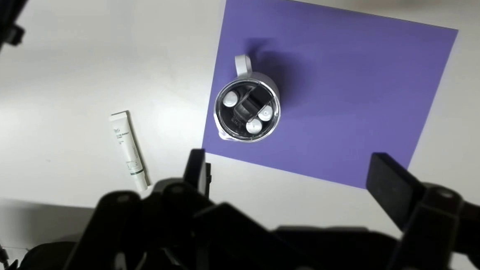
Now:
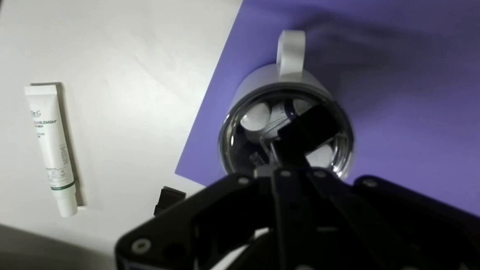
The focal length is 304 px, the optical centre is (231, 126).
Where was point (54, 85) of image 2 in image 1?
[124, 112]
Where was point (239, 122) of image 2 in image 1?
[222, 103]
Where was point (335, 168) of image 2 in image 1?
[273, 116]
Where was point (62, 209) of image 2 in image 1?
[139, 186]
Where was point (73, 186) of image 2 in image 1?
[143, 172]
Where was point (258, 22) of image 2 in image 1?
[229, 53]
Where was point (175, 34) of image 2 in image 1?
[186, 69]
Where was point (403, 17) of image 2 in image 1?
[306, 32]
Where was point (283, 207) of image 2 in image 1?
on the gripper
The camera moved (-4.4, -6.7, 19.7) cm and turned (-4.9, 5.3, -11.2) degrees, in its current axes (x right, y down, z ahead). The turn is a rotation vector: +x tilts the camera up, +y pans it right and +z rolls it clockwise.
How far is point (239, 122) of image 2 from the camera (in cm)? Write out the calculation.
Same point in image 1: (222, 103)
Lens distortion: small
With the camera's turn undone = (222, 103) rotated by (4.9, -5.3, 11.2) degrees = (201, 72)
Shift in y = 72 - 122 = -50 px
Pixels from centre = 72 - 126 = -54 px
Depth = (focal length · move down - pixels from centre · move ahead) / shift = (304 · (-6.7) - (-54) · 19.7) / (-50) = (-2036.8 - (-1063.8)) / (-50) = -973 / (-50) = 19.5 cm
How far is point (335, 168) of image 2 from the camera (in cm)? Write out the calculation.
Same point in image 1: (273, 116)
Lens distortion: small
With the camera's turn undone = (273, 116) rotated by (4.9, -5.3, 11.2) degrees = (249, 96)
Shift in x = 249 - 335 = -86 px
Pixels from centre = 249 - 231 = 18 px
Depth = (focal length · move right - pixels from centre · move ahead) / shift = (304 · (-4.4) - 18 · 19.7) / (-86) = (-1337.6 - 354.6) / (-86) = -1692.2 / (-86) = 19.7 cm
